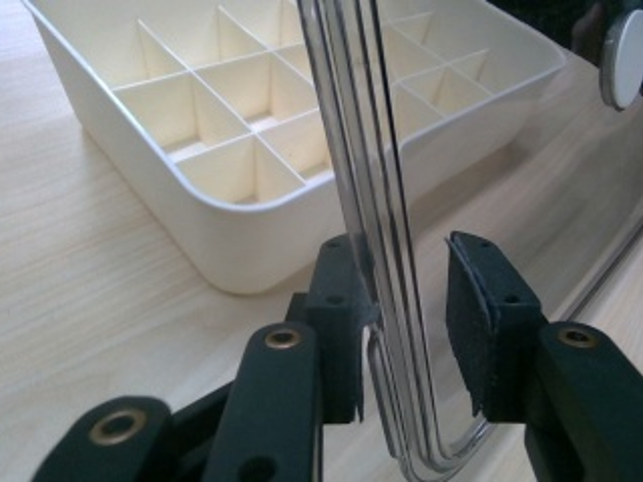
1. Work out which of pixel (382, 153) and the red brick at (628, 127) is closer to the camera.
not found
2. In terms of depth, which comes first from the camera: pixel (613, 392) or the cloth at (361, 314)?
no cloth visible
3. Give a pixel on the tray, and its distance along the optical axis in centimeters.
(187, 205), 18.4 cm
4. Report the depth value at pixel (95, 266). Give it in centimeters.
22.9
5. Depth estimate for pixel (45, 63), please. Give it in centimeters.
31.5
